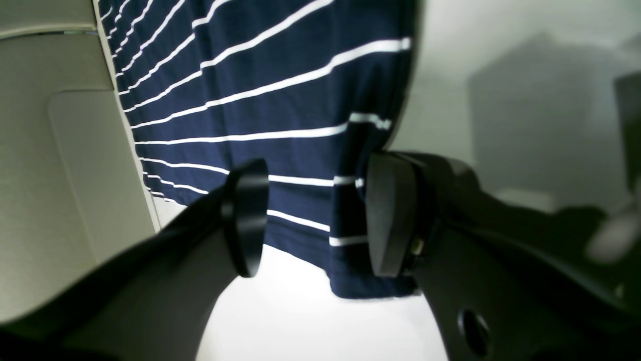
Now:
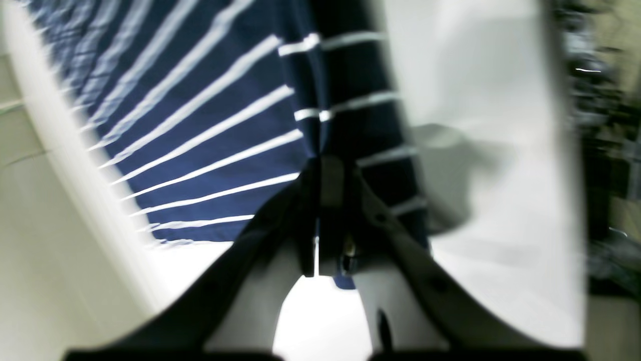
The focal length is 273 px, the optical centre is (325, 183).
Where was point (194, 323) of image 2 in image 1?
on the gripper
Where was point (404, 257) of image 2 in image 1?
on the gripper
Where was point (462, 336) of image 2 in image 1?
on the gripper
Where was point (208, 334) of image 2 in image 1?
on the gripper
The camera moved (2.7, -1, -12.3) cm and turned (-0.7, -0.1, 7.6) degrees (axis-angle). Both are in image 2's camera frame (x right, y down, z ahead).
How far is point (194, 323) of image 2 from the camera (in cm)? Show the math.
Match in image 1: it moves with the camera, so can't triangulate
Depth ~ 5.3 cm
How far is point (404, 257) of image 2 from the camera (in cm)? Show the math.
Match in image 1: it moves with the camera, so can't triangulate
Depth ~ 6.8 cm
